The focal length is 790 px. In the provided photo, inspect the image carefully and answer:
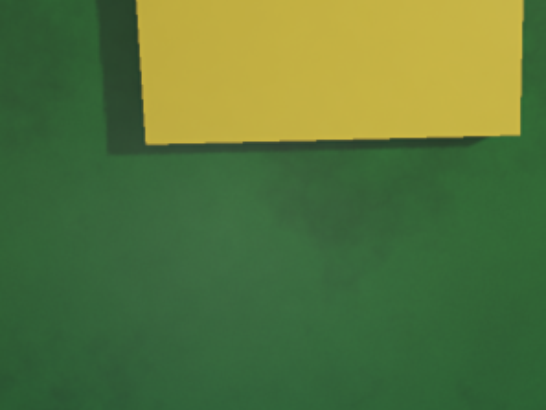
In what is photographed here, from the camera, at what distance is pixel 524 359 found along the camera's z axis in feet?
0.64

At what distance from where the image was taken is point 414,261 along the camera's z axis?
0.616ft

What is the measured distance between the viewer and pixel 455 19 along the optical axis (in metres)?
0.16

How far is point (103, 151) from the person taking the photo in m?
0.18

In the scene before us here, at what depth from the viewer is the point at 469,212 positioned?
18.4 centimetres
